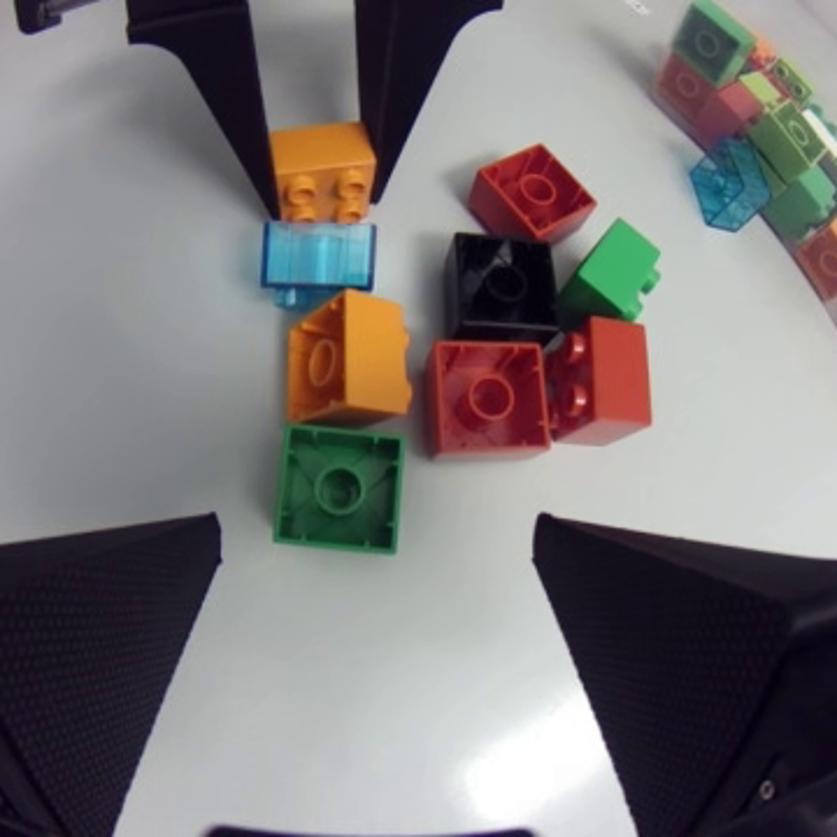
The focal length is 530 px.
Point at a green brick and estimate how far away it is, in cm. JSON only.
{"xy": [340, 463], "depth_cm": 13.6}
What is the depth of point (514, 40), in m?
0.224
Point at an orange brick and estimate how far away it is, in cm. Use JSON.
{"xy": [319, 152], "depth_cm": 15.4}
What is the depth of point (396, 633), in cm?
14.5
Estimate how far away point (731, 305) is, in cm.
18.8
